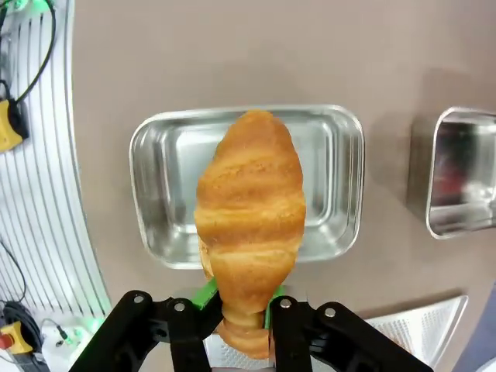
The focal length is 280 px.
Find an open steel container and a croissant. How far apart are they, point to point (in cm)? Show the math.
Open steel container: pixel (160, 194), depth ≈ 25.7 cm
Croissant: pixel (249, 208), depth ≈ 10.9 cm
Gap across the image ≈ 8.4 cm
Depth gap = 25.7 - 10.9 = 14.8 cm
Straight-line distance = sqrt(gap across the image^2 + depth gap^2) = sqrt(8.4^2 + 14.8^2) = 17.0 cm
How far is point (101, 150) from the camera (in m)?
0.26
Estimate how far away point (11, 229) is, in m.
0.43
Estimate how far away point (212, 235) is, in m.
0.11
